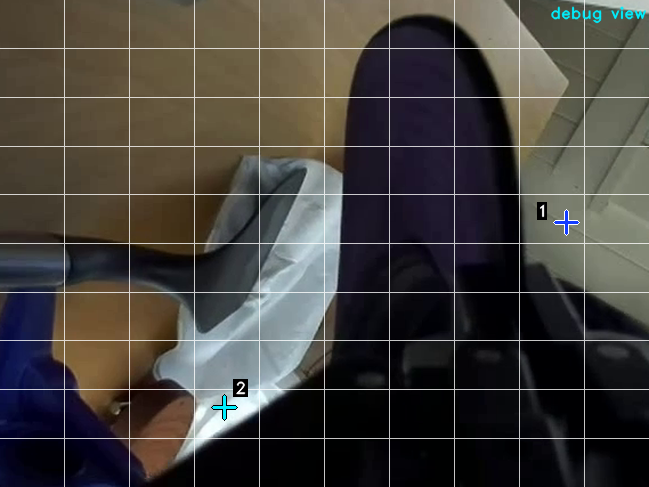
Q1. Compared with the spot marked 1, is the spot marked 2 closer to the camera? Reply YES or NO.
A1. YES

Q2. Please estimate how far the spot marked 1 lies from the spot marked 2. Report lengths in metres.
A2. approximately 1.075 meters

